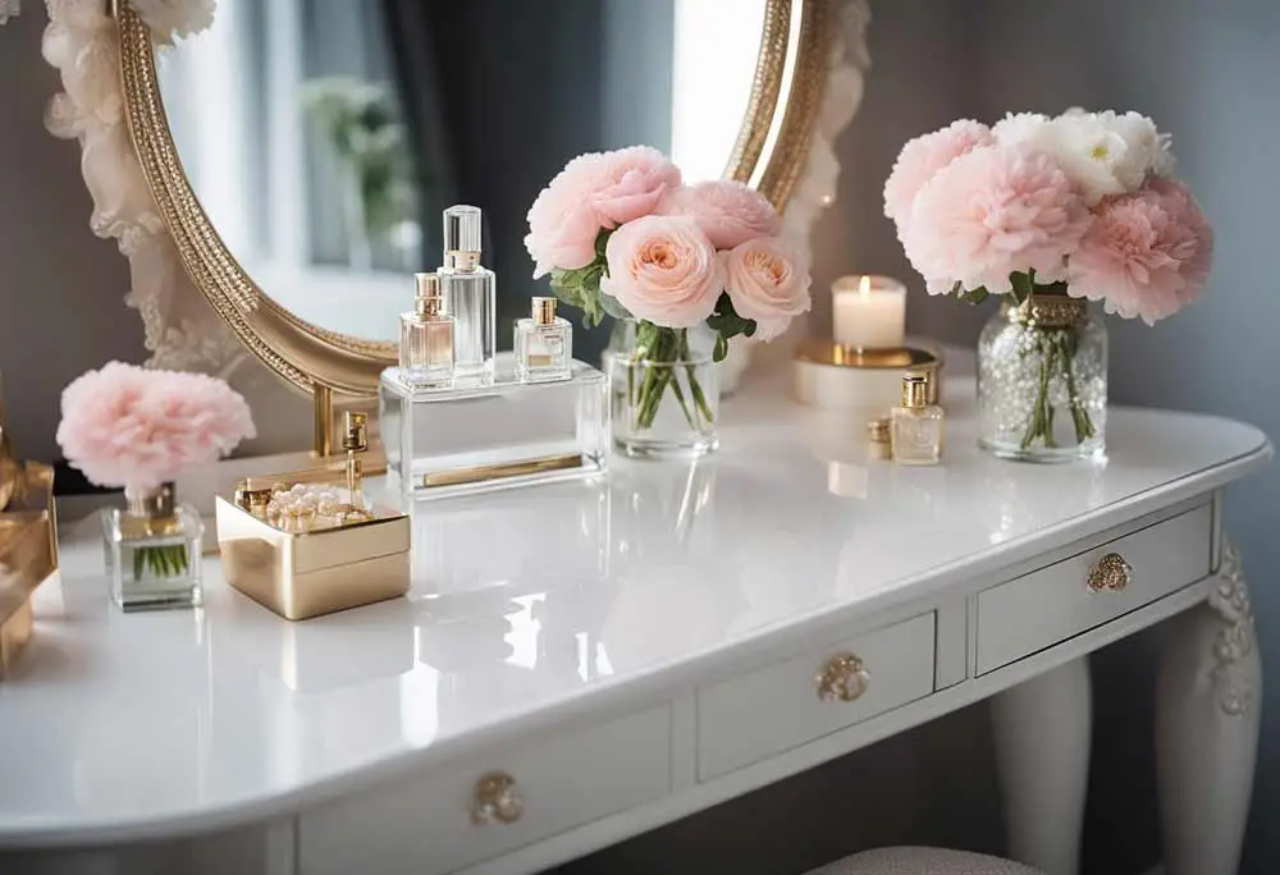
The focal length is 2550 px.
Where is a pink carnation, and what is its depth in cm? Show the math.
Location: (147, 424)
Edges: (58, 431), (250, 416)
Apparent span = √((250 - 58)² + (431 - 416)²) = 193 px
Physical span ≈ 11.8 cm
Distance from the camera = focal length × physical span / apparent span = 2550 × 11.8 / 193 = 155.9 cm
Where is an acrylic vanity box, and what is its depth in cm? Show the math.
Location: (494, 431)
Edges: (384, 441), (607, 421)
Apparent span = √((607 - 384)² + (441 - 421)²) = 224 px
Physical span ≈ 16.5 cm
Distance from the camera = focal length × physical span / apparent span = 2550 × 16.5 / 224 = 187.8 cm
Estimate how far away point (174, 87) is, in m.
1.797
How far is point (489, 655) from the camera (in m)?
1.560
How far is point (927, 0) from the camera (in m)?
2.358
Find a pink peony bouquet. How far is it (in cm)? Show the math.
Location: (1051, 228)
Edges: (892, 172), (1205, 282)
Apparent span = √((1205 - 892)² + (282 - 172)²) = 332 px
Physical span ≈ 24.8 cm
Distance from the camera = focal length × physical span / apparent span = 2550 × 24.8 / 332 = 190.5 cm
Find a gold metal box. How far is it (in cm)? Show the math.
Location: (314, 562)
Edges: (222, 557), (408, 564)
Apparent span = √((408 - 222)² + (564 - 557)²) = 186 px
Physical span ≈ 11.9 cm
Distance from the camera = focal length × physical span / apparent span = 2550 × 11.9 / 186 = 163.1 cm
